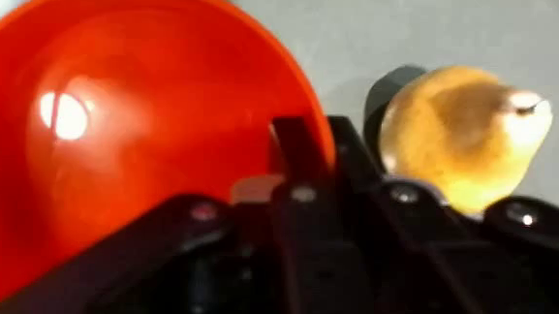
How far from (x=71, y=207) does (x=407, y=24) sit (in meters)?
0.25

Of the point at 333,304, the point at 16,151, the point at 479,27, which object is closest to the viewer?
the point at 333,304

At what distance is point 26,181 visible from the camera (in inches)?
7.11

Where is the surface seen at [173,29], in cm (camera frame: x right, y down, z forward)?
(-2.7, -3.3, 17.8)

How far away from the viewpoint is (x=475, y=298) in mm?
98

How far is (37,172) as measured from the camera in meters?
0.18

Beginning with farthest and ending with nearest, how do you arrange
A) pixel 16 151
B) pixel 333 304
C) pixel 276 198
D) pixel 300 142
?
pixel 16 151 > pixel 300 142 > pixel 276 198 > pixel 333 304

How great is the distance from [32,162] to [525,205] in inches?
4.65

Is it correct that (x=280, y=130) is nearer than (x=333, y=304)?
No

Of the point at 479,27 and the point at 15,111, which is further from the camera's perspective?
the point at 479,27

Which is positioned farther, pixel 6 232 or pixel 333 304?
pixel 6 232

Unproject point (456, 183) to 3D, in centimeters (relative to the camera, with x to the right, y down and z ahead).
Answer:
(7.7, 1.1, 32.7)

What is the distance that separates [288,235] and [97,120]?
0.288ft

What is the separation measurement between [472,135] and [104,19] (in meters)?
0.18

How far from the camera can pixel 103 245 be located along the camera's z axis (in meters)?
0.11

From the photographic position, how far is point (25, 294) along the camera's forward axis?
0.317ft

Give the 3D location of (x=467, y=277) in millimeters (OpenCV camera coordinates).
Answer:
(25, 16, 103)

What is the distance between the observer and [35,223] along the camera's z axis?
7.19 inches

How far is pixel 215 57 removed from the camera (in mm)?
181

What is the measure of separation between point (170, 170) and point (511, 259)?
0.10m

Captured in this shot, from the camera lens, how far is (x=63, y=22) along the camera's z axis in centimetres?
16.5

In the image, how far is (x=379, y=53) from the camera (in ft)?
1.24
